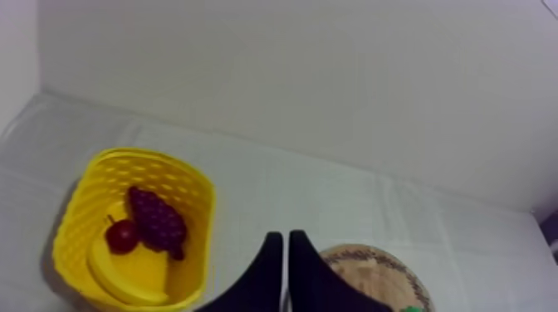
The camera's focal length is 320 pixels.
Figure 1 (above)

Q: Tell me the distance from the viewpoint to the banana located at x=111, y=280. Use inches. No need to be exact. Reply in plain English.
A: About 15 inches.
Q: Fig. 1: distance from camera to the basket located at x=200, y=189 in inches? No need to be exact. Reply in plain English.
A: I'd estimate 19 inches.
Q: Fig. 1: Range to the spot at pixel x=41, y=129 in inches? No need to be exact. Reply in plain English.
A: It's about 21 inches away.
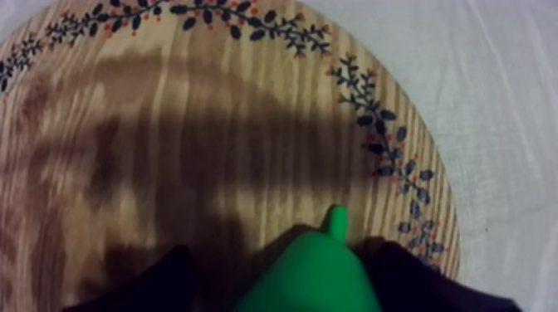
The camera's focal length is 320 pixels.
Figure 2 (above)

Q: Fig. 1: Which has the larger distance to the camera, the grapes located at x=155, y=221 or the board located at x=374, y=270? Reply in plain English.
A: The board.
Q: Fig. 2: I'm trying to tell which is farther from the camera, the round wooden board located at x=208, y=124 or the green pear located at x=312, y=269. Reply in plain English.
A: The round wooden board is the more distant one.
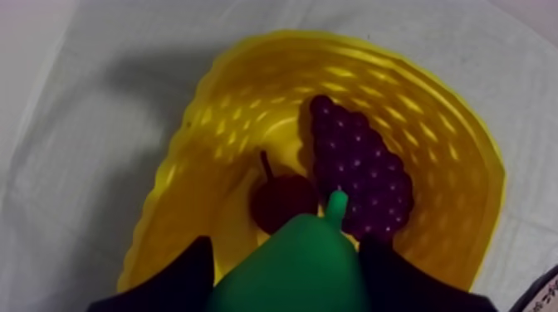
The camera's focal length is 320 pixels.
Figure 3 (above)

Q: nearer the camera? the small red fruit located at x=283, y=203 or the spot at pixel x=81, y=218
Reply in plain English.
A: the small red fruit located at x=283, y=203
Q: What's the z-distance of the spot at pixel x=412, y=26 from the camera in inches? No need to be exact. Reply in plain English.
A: Depth: 11 inches.
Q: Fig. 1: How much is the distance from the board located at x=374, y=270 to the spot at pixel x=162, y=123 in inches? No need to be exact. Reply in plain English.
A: Somewhere around 21 inches.
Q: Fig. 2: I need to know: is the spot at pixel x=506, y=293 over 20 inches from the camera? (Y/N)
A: N
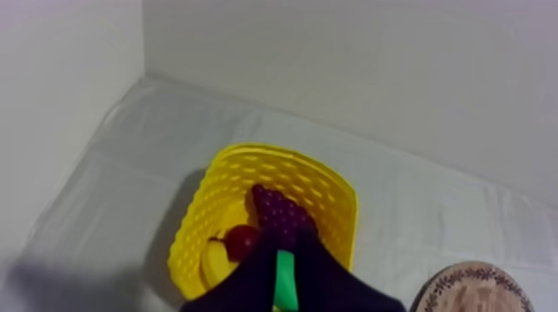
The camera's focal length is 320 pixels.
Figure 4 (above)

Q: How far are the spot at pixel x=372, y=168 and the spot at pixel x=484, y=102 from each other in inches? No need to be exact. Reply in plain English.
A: Somewhere around 11 inches.
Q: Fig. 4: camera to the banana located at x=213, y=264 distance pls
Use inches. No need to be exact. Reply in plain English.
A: Approximately 15 inches.
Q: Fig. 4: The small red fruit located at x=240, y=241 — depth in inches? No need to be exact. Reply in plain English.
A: Close to 16 inches.
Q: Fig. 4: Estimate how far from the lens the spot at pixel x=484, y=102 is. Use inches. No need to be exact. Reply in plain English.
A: The depth is 21 inches.
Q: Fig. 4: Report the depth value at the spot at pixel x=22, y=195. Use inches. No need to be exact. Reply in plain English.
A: Around 14 inches.
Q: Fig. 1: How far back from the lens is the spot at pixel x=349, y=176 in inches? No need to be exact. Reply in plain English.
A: I'd estimate 30 inches.
